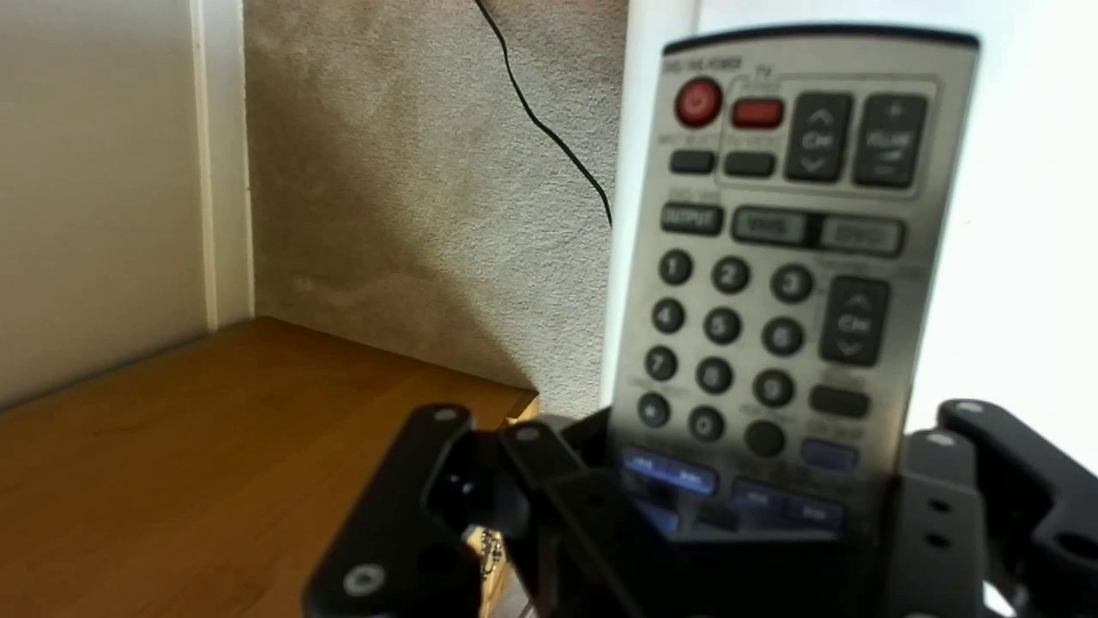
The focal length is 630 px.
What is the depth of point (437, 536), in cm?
9.2
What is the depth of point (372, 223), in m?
1.03
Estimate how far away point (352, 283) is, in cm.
107.5
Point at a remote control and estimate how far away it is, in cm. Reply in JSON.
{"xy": [810, 121], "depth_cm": 9.7}
